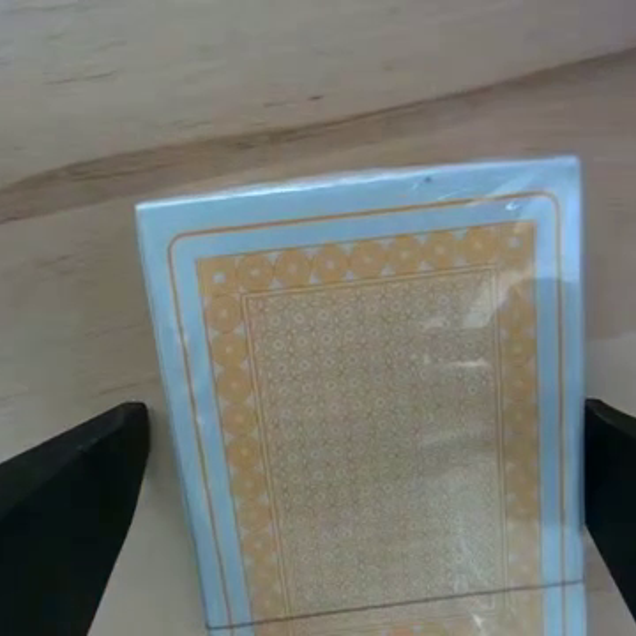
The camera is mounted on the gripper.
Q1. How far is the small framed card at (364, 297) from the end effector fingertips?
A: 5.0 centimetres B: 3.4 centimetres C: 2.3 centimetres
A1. B

